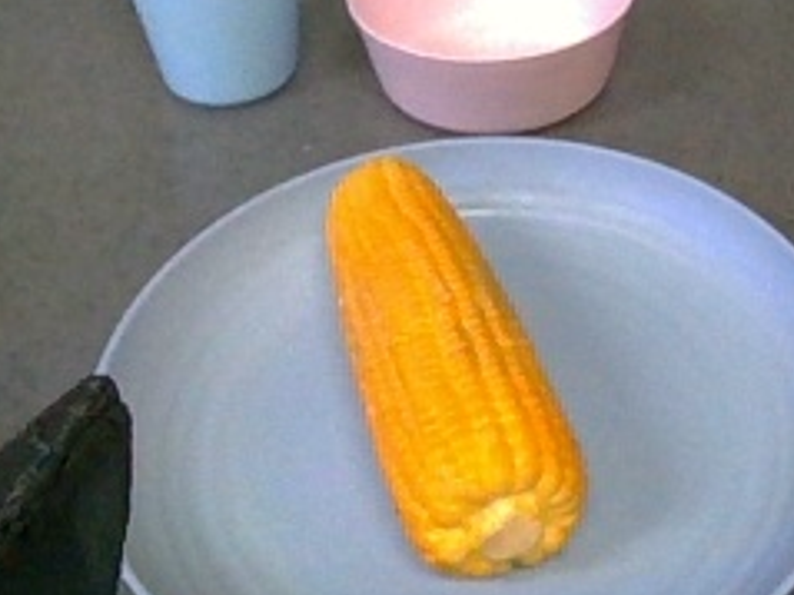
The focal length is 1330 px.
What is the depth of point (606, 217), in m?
0.47
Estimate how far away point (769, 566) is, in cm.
34.7
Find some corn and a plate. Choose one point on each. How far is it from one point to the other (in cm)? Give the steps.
Corn: at (470, 427), depth ≈ 34.6 cm
Plate: at (699, 347), depth ≈ 42.8 cm
Offset across the image ≈ 6.9 cm
Depth offset = 42.8 − 34.6 = 8.2 cm
Total distance = √(offset across the image² + depth offset²) = √(6.9² + 8.2²) = 10.7 cm
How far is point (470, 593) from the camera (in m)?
0.35
